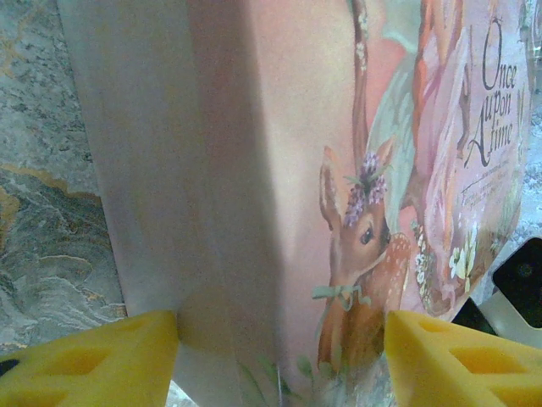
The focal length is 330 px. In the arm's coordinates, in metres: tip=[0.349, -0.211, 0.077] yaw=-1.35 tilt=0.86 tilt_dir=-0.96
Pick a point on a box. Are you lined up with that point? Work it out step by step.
Box: at (309, 161)
Where the gripper would land if lowered vertically: (279, 329)
Offset right in the image ≈ -0.013 m, after correcting for the viewing angle (in raw pixels, the point is right of the landing spot)
Offset up in the image ≈ 0.047 m
Image right, in the arm's axes = (cos(yaw), sin(yaw)) = (cos(-1.35), sin(-1.35)) = (0.219, -0.976)
Image up, in the arm's axes = (-sin(yaw), cos(yaw)) = (0.976, 0.219)
Move = offset right × image right + offset up × image up = -0.013 × (0.219, -0.976) + 0.047 × (0.976, 0.219) = (0.043, 0.023) m
New position = tip + move = (0.349, -0.211) + (0.043, 0.023) = (0.392, -0.188) m
Distance to move = √(0.043² + 0.023²) = 0.049 m
Lined up (within 0.02 m)? 0.049 ≥ 0.02, so no
